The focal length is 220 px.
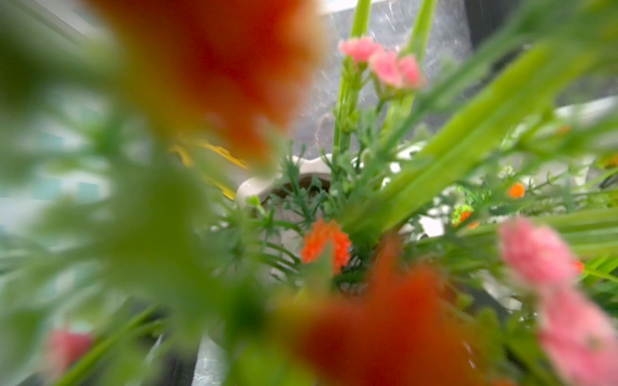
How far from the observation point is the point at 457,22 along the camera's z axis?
30.6 cm

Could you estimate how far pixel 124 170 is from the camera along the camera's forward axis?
0.151 ft

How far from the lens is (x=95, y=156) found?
4.5 centimetres

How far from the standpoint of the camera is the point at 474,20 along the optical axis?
28.1 cm

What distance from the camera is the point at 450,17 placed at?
0.311 meters

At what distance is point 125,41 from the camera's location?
0.043m
